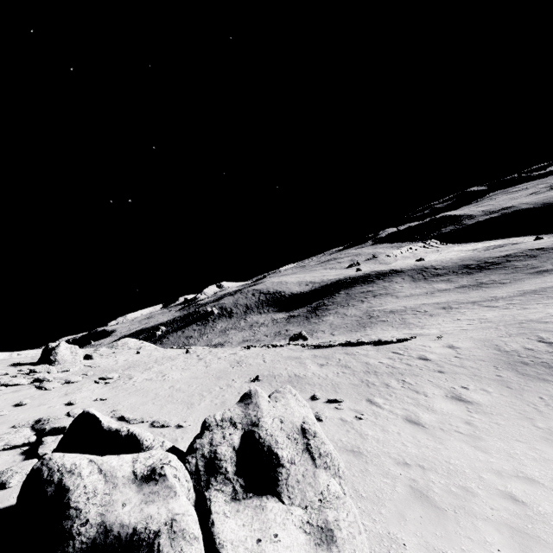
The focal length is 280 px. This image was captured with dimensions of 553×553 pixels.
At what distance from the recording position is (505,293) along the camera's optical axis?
1613 inches

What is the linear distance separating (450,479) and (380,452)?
1.93 m

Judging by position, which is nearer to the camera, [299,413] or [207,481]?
[207,481]

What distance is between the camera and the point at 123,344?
4359cm

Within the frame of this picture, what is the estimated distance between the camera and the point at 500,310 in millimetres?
31656

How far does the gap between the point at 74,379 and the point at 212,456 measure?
17784 mm

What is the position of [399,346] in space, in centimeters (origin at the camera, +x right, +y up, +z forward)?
(928, -531, 2084)

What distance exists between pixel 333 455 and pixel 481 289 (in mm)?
56210

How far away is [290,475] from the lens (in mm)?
5750

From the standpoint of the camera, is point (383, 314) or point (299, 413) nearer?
point (299, 413)

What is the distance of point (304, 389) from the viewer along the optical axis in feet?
48.8

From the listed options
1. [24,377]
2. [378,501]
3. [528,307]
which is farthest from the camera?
[528,307]

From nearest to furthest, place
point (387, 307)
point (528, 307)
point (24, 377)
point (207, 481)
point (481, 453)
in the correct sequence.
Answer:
point (207, 481)
point (481, 453)
point (24, 377)
point (528, 307)
point (387, 307)

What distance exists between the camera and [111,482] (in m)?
4.59

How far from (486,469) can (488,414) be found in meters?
4.11

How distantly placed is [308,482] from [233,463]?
1.62 meters

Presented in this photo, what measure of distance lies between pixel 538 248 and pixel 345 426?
7781cm

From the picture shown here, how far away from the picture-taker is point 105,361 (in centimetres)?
2811

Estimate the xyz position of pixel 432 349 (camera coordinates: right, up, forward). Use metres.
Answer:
(10.77, -5.04, 19.09)

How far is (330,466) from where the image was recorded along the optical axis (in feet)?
21.0

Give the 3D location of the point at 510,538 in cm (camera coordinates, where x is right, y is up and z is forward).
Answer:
(459, -515, 543)

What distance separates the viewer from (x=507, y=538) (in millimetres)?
5434
